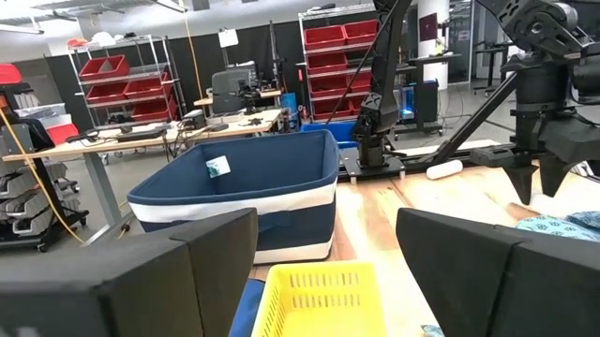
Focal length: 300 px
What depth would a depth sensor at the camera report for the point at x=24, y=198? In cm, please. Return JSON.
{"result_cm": 218.5}
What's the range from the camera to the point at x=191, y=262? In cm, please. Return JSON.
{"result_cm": 5.9}
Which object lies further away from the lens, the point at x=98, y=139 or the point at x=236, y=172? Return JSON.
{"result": "point at x=98, y=139"}
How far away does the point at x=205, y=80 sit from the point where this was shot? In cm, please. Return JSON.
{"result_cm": 445.7}
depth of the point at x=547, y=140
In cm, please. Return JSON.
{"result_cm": 39.7}
